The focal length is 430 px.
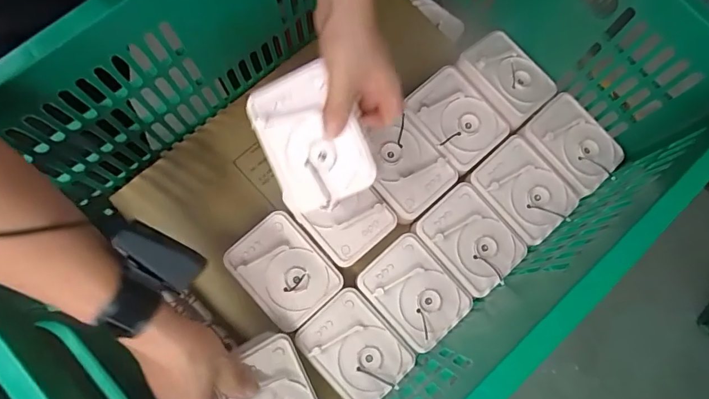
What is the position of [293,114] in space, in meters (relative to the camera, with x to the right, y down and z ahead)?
(-0.057, -0.081, 0.429)

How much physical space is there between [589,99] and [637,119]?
0.230 feet

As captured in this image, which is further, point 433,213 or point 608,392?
point 608,392

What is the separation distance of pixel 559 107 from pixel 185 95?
487 millimetres

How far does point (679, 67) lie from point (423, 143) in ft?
0.933

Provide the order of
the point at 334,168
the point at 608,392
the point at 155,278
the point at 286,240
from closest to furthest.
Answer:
the point at 155,278, the point at 334,168, the point at 286,240, the point at 608,392

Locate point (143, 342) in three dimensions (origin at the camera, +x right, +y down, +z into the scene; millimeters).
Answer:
(-172, 118, 358)

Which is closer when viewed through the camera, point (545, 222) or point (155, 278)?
point (155, 278)

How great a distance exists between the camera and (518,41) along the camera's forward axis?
24.97 inches

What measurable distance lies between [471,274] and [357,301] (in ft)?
0.481

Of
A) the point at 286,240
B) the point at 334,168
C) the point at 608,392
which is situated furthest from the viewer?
the point at 608,392

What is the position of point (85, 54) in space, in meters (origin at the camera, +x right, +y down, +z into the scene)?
(-0.240, -0.129, 0.412)

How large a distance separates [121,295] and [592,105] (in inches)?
23.32

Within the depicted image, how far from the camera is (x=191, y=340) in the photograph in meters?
0.377

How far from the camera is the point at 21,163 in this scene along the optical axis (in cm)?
33.6

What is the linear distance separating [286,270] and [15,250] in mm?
264

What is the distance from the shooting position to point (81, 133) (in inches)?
18.71

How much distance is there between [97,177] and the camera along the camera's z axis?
21.68 inches

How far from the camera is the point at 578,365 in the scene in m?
1.087

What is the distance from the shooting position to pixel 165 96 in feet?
1.708

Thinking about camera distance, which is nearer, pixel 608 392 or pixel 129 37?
pixel 129 37

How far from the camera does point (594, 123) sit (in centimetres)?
57.8

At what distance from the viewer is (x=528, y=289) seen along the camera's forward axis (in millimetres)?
492
